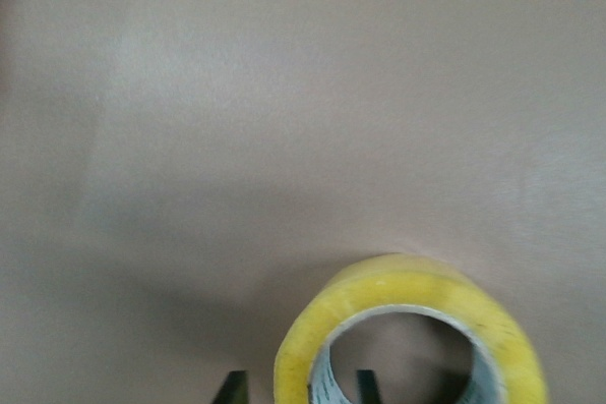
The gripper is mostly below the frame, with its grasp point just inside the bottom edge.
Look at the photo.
Which way and how far, on each of its three axes, should the hand travel to reach the tape? No need to be exact. Spell it out.
right: eight centimetres; down: zero centimetres; back: one centimetre
